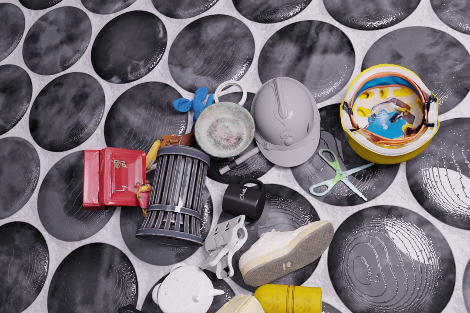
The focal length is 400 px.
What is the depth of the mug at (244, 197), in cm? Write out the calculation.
Endpoints: (222, 199), (265, 199)
True size ≈ 10.9 cm
Size in pixels = 265 - 222 = 43 px
Depth = focal length × true size / size in pixels = 400 × 10.9 / 43 = 101.4 cm
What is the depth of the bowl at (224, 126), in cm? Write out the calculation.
Endpoints: (194, 129), (254, 129)
True size ≈ 15.8 cm
Size in pixels = 254 - 194 = 60 px
Depth = focal length × true size / size in pixels = 400 × 15.8 / 60 = 105.3 cm
